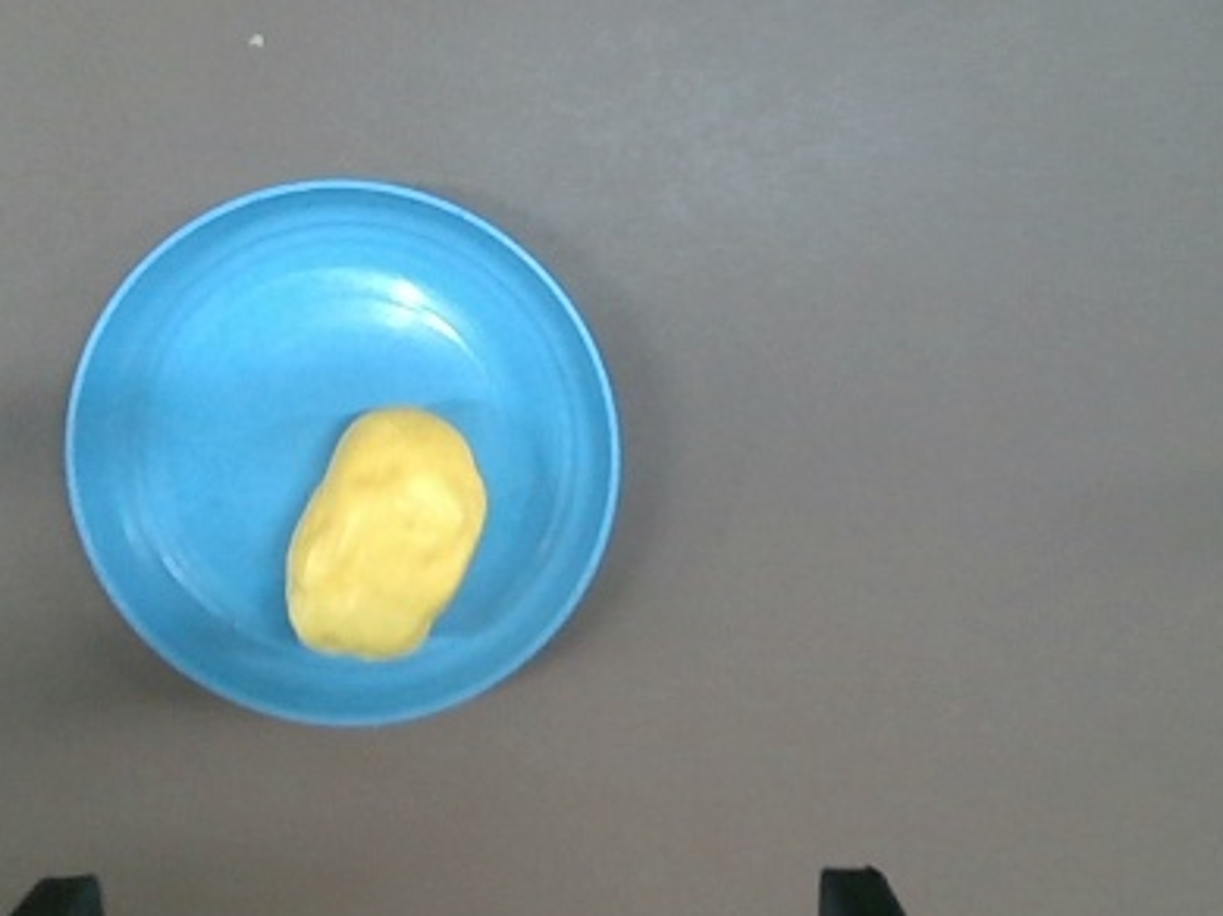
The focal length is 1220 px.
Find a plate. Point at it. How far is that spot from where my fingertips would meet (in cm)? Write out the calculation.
Where the fingertips would meet: pixel (464, 895), depth ≈ 16.4 cm
Plate: pixel (308, 305), depth ≈ 43.9 cm
Ahead = object depth - fingertip depth = 43.9 - 16.4 = 27.5 cm
Right of the fingertips ≈ -7.4 cm
Down from the fingertips ≈ -11.3 cm
Total distance = √(ahead² + right² + down²) = √(27.5² + (-7.4)² + (-11.3)²) = 30.6 cm
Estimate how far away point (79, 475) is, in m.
0.430
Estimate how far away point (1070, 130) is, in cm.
44.1
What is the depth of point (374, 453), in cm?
41.9
